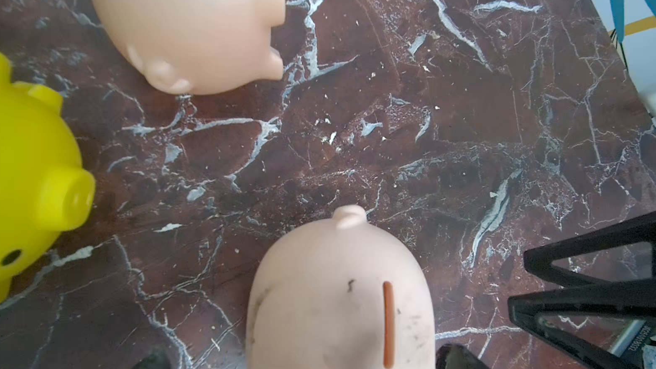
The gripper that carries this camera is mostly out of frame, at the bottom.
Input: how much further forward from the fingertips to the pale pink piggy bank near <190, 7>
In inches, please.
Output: approximately 3.7 inches
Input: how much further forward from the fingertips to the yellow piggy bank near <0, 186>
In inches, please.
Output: approximately 1.3 inches
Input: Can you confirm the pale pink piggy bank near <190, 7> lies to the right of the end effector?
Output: nope
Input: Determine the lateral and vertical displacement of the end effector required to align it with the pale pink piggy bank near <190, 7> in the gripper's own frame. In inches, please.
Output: left by 2.2 inches; up by 4.1 inches
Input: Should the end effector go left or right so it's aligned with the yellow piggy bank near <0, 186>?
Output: left
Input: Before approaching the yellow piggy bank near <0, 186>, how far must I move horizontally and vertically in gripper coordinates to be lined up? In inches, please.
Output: left by 4.6 inches; up by 1.7 inches
